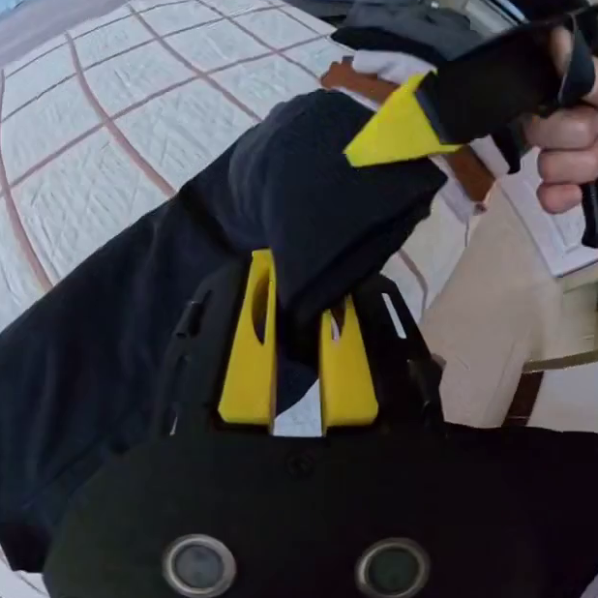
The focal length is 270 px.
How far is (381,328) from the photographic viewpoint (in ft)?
0.284

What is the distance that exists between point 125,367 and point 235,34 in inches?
22.03

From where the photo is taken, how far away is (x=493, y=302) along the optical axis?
45.83 inches

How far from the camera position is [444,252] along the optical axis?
0.361 meters

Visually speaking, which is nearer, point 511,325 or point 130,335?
point 130,335

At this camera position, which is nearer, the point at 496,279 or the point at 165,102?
the point at 165,102

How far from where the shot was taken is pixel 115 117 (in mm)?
252

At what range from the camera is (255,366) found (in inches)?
3.02

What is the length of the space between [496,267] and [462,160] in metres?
1.207

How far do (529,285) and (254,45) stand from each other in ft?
5.897

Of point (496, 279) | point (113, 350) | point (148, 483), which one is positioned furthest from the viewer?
point (496, 279)

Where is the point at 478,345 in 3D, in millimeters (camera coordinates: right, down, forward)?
(831, 243, 1110)

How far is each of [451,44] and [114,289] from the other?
1.525 ft

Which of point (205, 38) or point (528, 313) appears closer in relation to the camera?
point (205, 38)

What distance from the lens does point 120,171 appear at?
0.248 metres

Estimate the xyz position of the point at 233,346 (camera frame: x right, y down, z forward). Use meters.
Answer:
(-0.020, 0.015, 0.080)

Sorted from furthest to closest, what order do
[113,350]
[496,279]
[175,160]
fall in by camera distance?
[496,279] > [175,160] > [113,350]

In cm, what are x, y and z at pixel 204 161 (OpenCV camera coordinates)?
(-11.2, -16.0, 28.0)

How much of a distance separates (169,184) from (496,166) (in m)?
0.425

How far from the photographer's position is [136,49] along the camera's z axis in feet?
0.903

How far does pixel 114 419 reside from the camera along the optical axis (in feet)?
0.622

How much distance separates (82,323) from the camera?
0.185m

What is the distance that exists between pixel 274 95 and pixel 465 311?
116.5 cm
